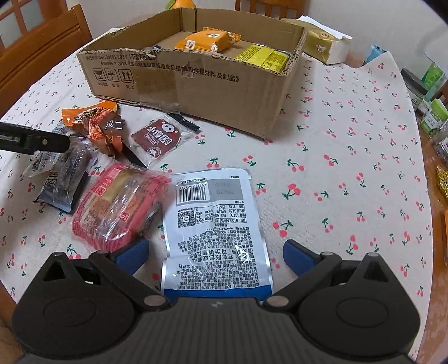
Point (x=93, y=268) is 2.8 in above the work surface.
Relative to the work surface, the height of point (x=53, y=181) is 0.9 in.
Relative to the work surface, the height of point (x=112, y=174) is 0.7 in.
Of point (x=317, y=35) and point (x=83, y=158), point (x=83, y=158) is lower.
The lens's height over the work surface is 6.0 in.
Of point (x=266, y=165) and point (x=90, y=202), point (x=266, y=165) is lower.
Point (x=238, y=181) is 0.0 in above the work surface.
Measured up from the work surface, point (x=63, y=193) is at 0.8 in.
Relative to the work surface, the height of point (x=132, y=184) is 0.8 in.
